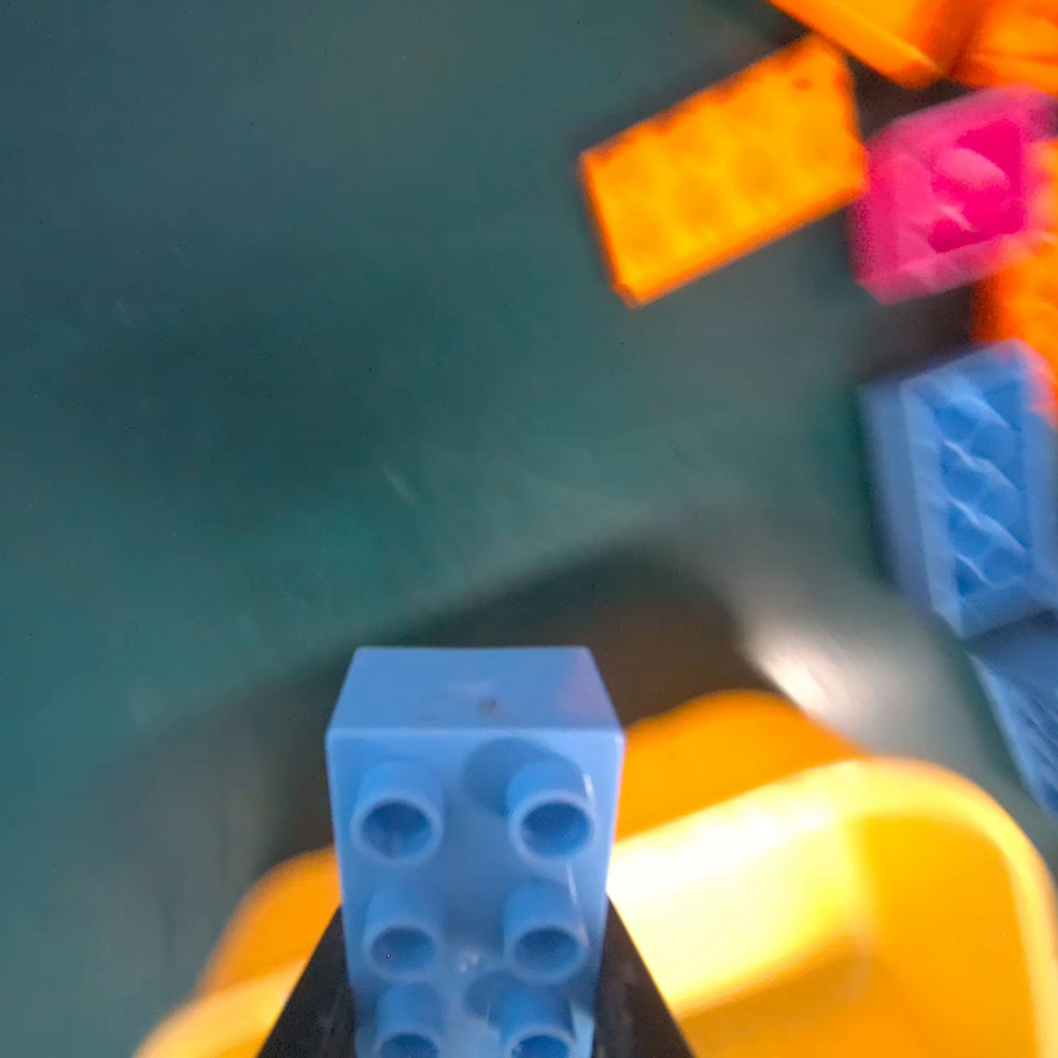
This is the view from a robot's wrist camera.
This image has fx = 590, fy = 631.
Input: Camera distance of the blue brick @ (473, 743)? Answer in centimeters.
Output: 6.6 centimeters
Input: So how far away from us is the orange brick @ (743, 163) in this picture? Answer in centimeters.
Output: 15.4 centimeters
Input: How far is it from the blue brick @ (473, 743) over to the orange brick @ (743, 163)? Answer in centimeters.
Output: 16.3 centimeters
